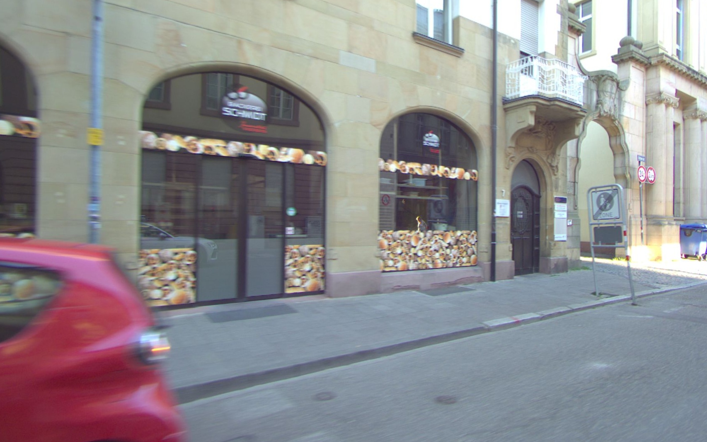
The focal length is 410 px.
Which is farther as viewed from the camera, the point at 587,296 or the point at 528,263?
the point at 528,263

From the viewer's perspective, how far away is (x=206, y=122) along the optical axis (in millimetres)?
10863

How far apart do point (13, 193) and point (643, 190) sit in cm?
1939

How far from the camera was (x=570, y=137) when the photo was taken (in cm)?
1232

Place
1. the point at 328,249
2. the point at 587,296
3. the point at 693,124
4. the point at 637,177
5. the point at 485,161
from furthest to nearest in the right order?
the point at 693,124 > the point at 637,177 > the point at 485,161 > the point at 587,296 > the point at 328,249

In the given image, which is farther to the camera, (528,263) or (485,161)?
(528,263)

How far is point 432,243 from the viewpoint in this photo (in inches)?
353

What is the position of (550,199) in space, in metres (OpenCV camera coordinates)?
(5.45, -0.58, 11.03)

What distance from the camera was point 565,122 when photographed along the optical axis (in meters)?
10.6

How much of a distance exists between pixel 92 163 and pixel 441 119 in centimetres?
644

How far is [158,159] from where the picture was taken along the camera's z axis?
48.4ft

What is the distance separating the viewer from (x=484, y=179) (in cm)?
955

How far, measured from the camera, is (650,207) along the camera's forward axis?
48.2ft

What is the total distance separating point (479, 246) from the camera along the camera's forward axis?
31.3 ft

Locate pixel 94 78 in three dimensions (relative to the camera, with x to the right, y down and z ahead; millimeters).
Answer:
(-3244, -1722, 5250)

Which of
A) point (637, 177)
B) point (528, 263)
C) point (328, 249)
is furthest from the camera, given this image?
point (637, 177)

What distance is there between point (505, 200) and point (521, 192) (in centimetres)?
122

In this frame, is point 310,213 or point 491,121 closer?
point 491,121

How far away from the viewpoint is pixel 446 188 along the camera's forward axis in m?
11.3

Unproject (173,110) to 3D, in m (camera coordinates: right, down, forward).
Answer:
(-4.14, -2.44, 9.59)

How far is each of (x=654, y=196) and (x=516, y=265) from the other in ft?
25.9

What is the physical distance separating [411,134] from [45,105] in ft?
28.2

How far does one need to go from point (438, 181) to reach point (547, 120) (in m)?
3.33
